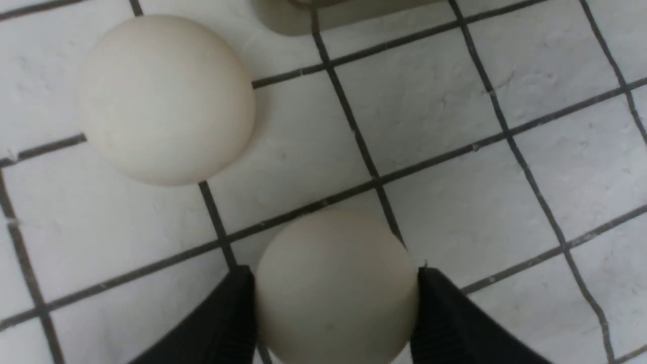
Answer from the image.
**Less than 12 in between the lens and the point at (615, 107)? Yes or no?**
yes

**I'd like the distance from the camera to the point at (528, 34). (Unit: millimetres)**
Around 157 mm.

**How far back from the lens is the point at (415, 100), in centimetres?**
14.5 cm, roughly.

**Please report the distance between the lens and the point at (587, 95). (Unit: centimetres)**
It's 15.7 cm away.

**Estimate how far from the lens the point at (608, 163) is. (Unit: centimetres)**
15.4 cm, roughly.

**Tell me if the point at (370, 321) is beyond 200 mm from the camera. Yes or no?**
no

